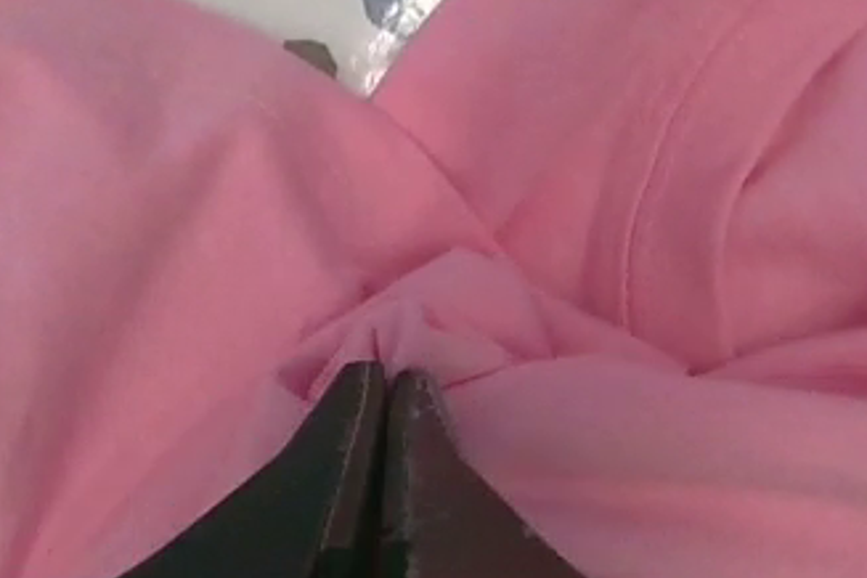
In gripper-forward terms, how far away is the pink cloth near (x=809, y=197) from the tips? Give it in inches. 1.5
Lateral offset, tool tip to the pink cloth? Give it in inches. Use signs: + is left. -2.7
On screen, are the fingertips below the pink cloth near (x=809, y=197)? yes
